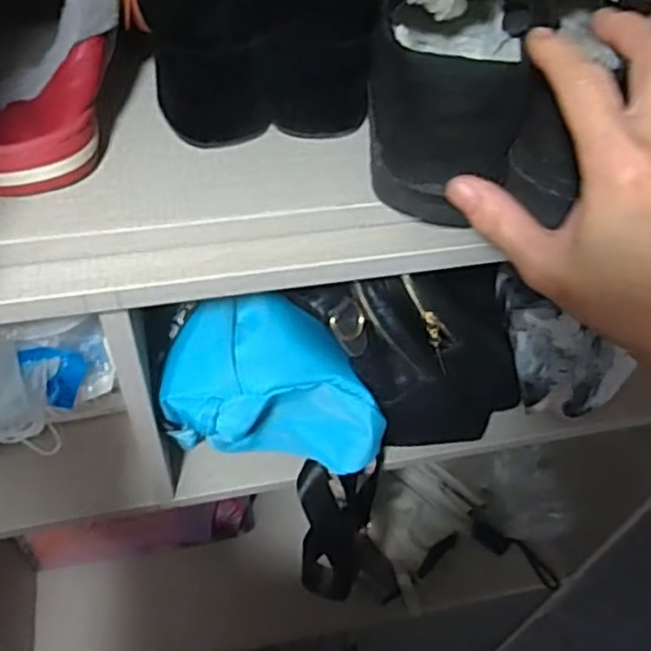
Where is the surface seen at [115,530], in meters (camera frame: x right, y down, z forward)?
(-0.297, 0.290, 0.976)

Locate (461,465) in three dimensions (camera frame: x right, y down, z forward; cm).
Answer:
(20.9, 21.6, 106.2)

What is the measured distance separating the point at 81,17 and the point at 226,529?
78.3 centimetres

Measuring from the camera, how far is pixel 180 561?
99.1cm

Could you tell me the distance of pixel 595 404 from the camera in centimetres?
66.0

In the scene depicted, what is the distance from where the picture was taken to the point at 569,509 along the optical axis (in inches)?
38.20

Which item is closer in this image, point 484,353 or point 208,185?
point 208,185

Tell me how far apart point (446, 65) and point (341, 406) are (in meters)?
0.267

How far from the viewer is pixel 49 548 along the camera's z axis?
983mm

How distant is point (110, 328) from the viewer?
0.409 metres

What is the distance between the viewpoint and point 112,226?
1.191ft

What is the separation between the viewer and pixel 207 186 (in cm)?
38.3

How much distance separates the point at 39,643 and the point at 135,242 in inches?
32.01

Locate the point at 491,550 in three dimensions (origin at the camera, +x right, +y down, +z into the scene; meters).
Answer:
(0.254, 0.344, 1.055)

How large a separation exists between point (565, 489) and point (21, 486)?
2.352 feet

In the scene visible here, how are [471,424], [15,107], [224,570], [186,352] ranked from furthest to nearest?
[224,570]
[471,424]
[186,352]
[15,107]

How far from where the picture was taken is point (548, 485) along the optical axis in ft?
3.316

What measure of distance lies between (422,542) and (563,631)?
869 millimetres

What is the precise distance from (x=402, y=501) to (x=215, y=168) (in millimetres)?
769

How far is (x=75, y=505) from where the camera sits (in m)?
0.607

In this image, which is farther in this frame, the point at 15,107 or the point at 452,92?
the point at 15,107

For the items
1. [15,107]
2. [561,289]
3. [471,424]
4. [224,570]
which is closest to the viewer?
[561,289]
